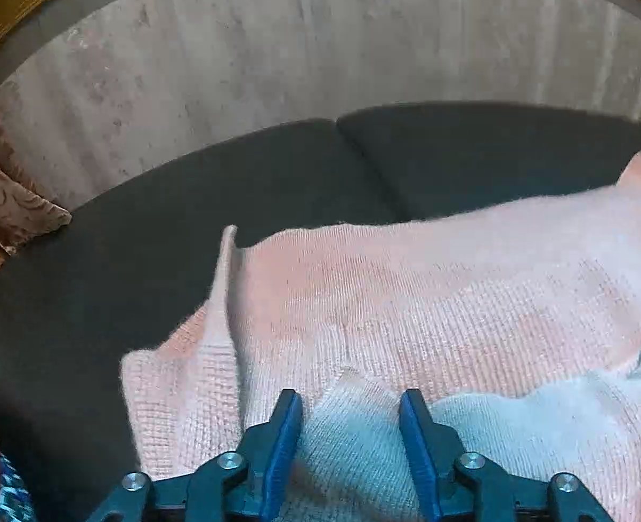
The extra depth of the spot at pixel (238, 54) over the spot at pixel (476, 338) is 22.1 cm.
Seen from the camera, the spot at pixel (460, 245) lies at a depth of 17.8 cm.
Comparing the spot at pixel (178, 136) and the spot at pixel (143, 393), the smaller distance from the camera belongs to the spot at pixel (143, 393).
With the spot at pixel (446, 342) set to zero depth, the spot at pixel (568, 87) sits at 28.5 cm.
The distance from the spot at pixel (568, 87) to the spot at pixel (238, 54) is 56.0 cm.
